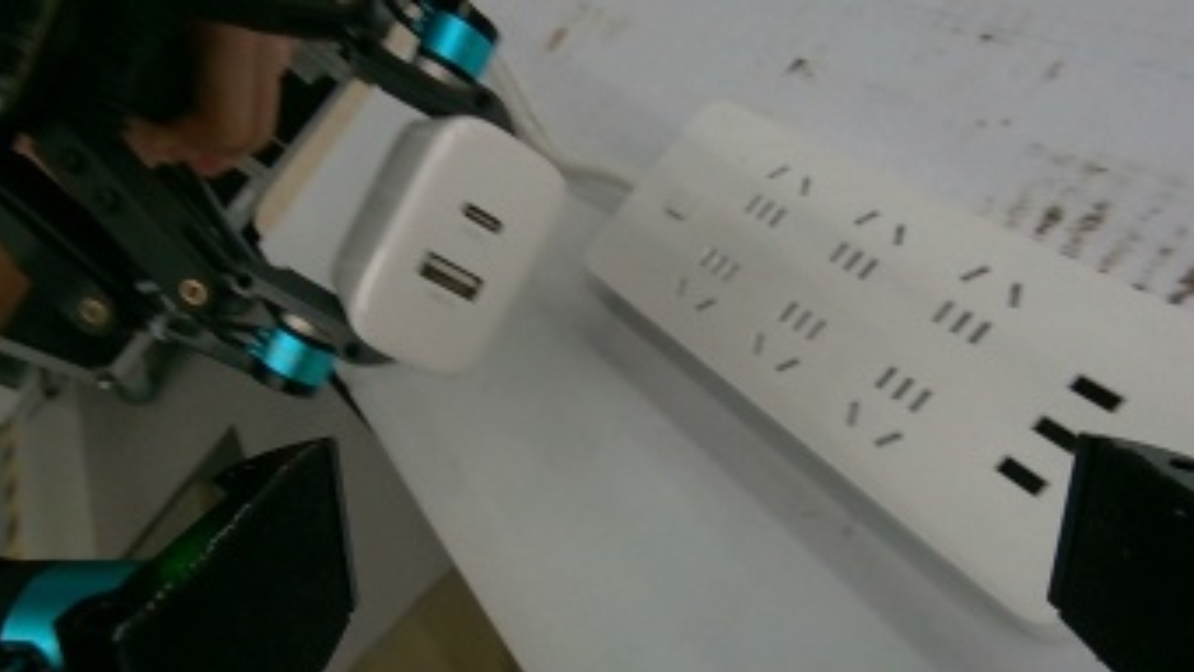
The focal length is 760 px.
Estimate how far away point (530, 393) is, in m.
0.34
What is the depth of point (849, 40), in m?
0.32
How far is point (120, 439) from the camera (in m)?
1.99
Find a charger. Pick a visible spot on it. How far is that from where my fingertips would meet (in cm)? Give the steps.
Where the fingertips would meet: pixel (679, 463), depth ≈ 11.2 cm
Charger: pixel (446, 246), depth ≈ 14.1 cm
Forward = object depth − fingertip depth = 14.1 − 11.2 = 2.9 cm
Right of the fingertips ≈ -4.1 cm
Down from the fingertips ≈ -3.8 cm
Straight-line distance = √(forward² + right² + down²) = √(2.9² + (-4.1)² + (-3.8)²) = 6.3 cm
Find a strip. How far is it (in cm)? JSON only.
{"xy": [933, 351], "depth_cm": 22.0}
